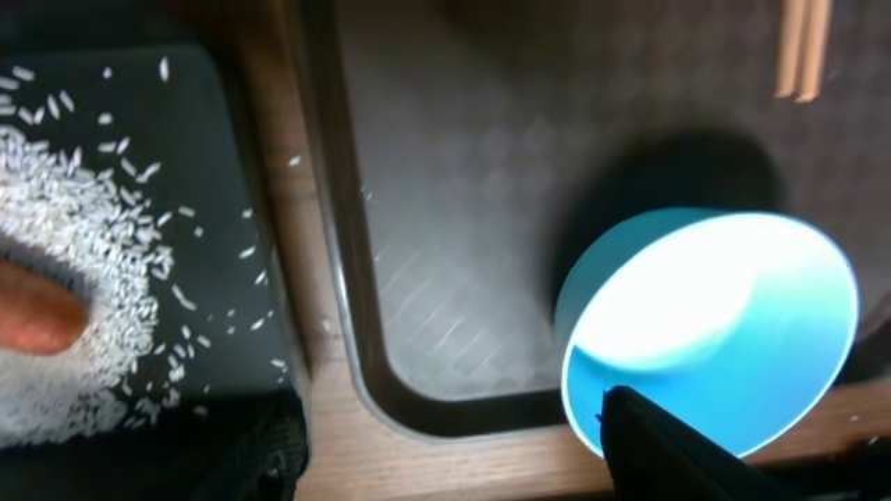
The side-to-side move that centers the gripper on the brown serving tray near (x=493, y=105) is two centimetres right.
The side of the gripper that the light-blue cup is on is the right.
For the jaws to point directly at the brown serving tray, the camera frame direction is up.
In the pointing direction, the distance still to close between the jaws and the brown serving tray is eleven centimetres.
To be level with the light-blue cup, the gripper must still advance twelve centimetres.
